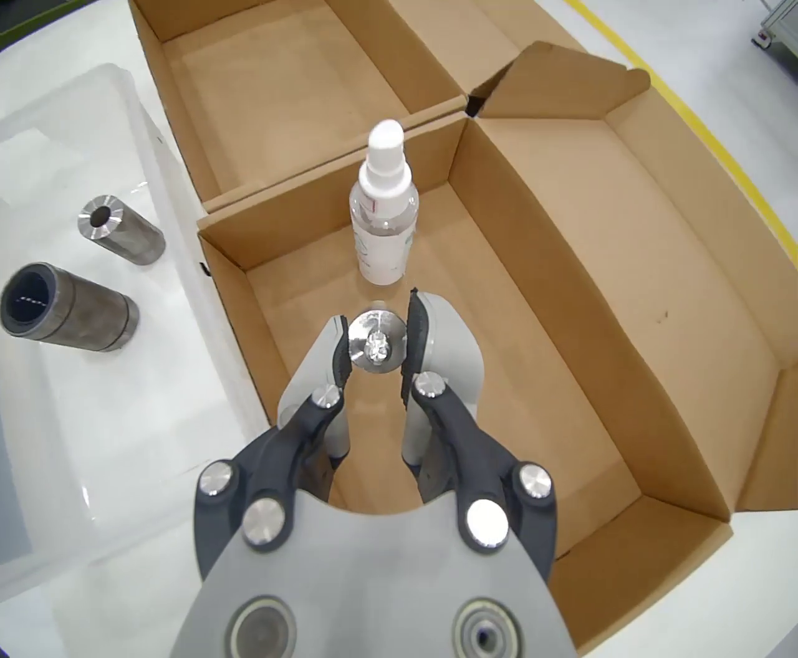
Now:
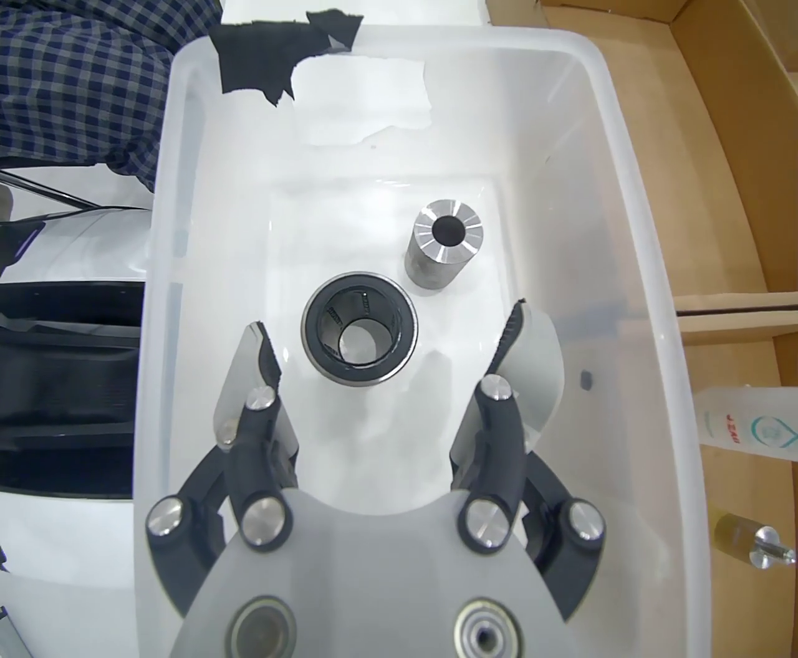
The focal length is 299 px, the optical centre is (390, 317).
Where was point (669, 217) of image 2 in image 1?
[326, 133]
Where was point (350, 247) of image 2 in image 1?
[86, 260]
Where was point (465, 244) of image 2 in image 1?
[111, 218]
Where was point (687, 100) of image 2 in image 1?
[334, 38]
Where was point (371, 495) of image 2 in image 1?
[140, 424]
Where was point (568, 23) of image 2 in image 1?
[225, 28]
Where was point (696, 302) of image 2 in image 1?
[262, 181]
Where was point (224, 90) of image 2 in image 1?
out of view
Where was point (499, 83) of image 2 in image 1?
[93, 111]
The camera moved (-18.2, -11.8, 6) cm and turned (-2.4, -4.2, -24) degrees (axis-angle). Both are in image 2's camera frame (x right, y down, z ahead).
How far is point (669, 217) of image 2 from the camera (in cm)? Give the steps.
Same point in image 1: (326, 133)
Lens distortion: too large to triangulate
Depth by eye ≈ 21.8 cm
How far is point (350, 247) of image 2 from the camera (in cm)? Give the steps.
Same point in image 1: (86, 260)
Lens distortion: too large to triangulate
Depth by eye ≈ 20.8 cm
